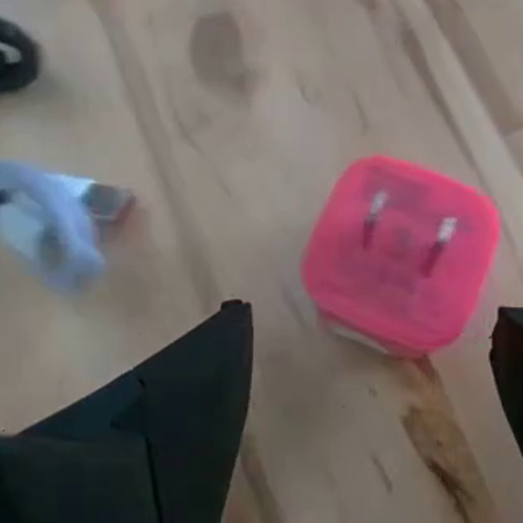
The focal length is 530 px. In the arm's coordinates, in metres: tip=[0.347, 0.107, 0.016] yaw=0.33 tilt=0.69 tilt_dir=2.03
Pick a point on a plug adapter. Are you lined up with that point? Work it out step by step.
Plug adapter: pixel (401, 255)
Going straight down, the gripper lands at: (379, 324)
Gap right in the picture: about 0.006 m
Gap up in the picture: about 0.014 m
Picture right, in the arm's axes = (cos(yaw), sin(yaw)) = (cos(0.33), sin(0.33)) = (0.946, 0.324)
Picture up, in the arm's axes = (-sin(yaw), cos(yaw)) = (-0.324, 0.946)
Move = gap right * picture right + gap up * picture up = 0.006 * (0.946, 0.324) + 0.014 * (-0.324, 0.946) = (0.001, 0.015) m
Target = tip + move = (0.347, 0.107) + (0.001, 0.015) = (0.348, 0.122) m
Distance to move = sqrt(0.001^2 + 0.015^2) = 0.015 m
Lined up (within 0.02 m)? 0.015 < 0.02, so yes
